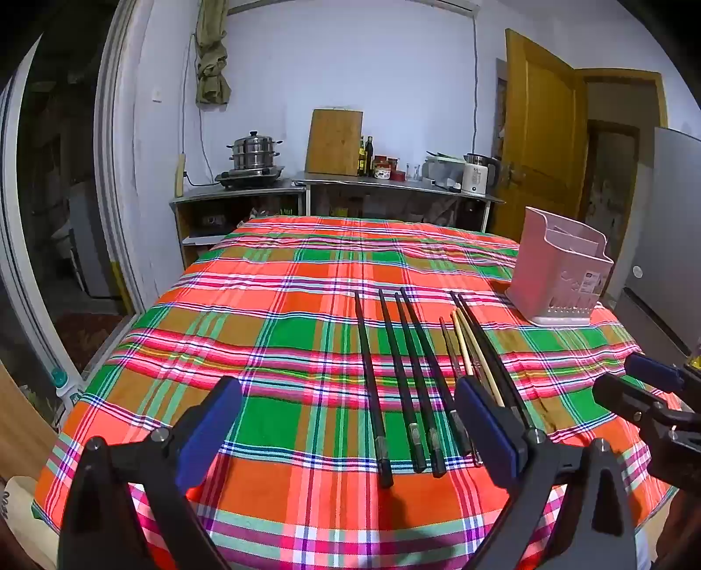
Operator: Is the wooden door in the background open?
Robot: Yes, it's open.
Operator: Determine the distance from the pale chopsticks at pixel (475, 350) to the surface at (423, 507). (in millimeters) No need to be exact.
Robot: 169
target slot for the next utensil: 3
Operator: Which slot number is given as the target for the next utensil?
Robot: The target for the next utensil is slot 3.
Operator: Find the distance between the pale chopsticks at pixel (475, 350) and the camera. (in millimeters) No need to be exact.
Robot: 251
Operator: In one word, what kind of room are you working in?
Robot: Kitchen
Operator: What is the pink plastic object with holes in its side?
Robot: A pink plastic holder
